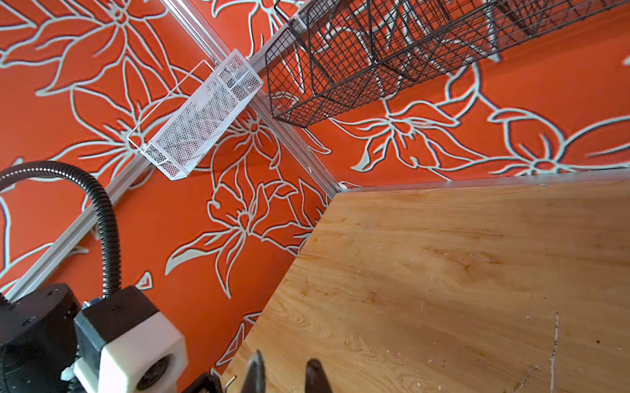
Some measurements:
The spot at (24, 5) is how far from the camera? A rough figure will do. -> about 0.53 meters
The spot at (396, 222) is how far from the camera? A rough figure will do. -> about 0.65 meters
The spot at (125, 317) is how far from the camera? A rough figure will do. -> about 0.14 meters
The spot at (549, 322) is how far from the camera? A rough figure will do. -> about 0.37 meters
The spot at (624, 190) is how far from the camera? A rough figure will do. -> about 0.42 meters
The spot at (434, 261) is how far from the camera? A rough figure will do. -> about 0.53 meters
